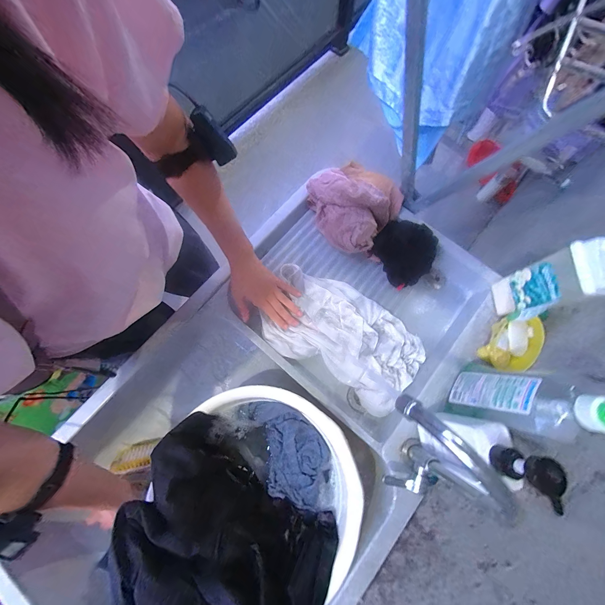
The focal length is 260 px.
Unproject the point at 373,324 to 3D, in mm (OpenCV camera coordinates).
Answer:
(154, 49, 572)

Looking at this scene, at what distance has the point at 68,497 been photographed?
0.395 metres

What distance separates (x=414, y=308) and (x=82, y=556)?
0.822 meters

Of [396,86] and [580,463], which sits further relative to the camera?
[396,86]

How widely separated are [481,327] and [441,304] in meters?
0.102

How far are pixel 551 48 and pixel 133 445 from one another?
120.3 centimetres

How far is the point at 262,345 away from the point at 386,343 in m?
0.263

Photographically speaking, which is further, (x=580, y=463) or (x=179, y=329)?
(x=179, y=329)

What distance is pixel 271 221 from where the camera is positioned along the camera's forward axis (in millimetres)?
590

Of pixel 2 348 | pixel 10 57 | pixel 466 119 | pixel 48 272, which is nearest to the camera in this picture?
pixel 10 57

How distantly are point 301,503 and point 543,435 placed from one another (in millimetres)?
410

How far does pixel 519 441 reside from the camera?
352 mm

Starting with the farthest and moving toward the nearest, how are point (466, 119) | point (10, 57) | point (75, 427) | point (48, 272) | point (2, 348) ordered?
point (466, 119)
point (75, 427)
point (48, 272)
point (2, 348)
point (10, 57)

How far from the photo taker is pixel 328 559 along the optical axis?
1.475ft

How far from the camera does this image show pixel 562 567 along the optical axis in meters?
0.255

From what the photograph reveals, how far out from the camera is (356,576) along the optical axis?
16.75 inches

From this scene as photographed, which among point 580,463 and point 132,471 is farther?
point 132,471

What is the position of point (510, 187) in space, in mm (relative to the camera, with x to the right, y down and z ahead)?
(1148, -635, 1444)

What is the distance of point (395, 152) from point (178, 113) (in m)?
1.737

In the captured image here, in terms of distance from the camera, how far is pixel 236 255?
1.540 ft

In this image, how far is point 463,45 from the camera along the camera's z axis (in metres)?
0.547

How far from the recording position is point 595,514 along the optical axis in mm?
263

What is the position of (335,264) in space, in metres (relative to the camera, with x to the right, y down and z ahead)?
(0.075, -0.086, 0.604)
